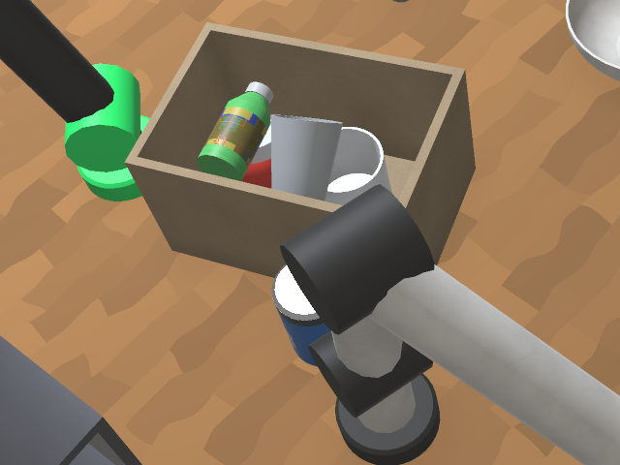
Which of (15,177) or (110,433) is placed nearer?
(110,433)

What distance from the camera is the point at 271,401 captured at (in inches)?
44.96

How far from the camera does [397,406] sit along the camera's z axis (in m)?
1.02

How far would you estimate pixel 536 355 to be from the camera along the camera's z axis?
80.8cm

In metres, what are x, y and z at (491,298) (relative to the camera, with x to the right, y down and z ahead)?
(0.191, 0.070, 1.160)

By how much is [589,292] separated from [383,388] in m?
0.30

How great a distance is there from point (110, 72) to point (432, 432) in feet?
1.81

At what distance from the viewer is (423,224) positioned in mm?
1108

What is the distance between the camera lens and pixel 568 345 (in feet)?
3.66

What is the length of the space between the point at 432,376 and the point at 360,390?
0.19 metres

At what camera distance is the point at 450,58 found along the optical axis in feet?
4.44

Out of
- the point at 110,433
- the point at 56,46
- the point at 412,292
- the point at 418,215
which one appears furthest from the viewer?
the point at 56,46

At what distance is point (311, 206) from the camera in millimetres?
1058

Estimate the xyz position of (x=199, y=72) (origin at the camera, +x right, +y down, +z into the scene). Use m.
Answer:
(-0.122, -0.176, 1.214)

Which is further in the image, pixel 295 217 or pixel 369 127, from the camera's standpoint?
pixel 369 127

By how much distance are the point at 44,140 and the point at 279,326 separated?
43.3cm

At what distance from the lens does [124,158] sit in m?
1.27
